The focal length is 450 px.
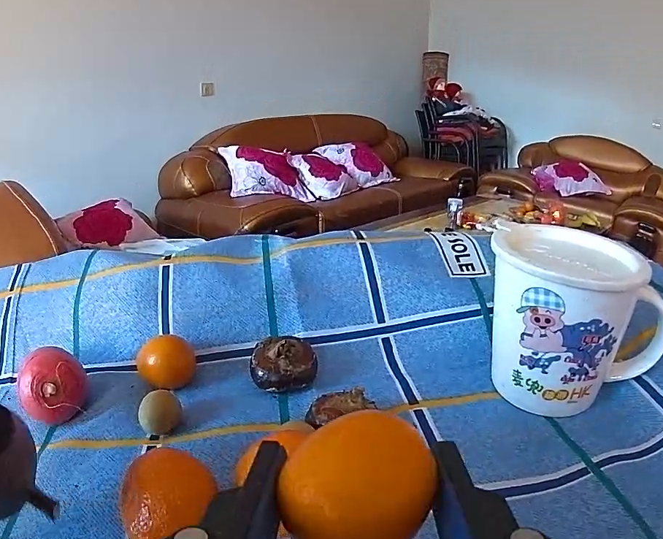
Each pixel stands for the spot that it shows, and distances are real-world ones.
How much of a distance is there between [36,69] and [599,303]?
2.64 meters

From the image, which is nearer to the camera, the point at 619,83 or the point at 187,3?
the point at 187,3

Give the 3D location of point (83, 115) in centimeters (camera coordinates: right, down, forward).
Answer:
(-137.2, -90.3, 213.3)

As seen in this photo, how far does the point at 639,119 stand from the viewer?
3.01 m

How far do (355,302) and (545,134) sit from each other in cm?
399.4

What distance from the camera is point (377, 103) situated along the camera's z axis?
378.3 centimetres

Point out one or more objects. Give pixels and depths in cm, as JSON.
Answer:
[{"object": "white cartoon mug", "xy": [561, 325], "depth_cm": 20.9}]

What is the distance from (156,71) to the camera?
93.70 inches

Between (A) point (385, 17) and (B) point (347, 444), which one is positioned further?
(A) point (385, 17)

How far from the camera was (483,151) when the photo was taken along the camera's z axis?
3634 millimetres

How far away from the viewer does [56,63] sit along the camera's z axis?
1.93m

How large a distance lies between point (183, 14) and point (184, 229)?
4.696ft

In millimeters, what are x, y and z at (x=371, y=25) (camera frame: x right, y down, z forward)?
(316, -2162, 3530)

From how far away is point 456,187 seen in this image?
3.22 meters

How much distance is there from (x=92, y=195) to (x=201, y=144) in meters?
0.72

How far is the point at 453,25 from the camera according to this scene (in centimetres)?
391.1

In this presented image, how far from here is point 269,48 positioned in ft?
9.53

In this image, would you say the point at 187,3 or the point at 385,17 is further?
the point at 385,17
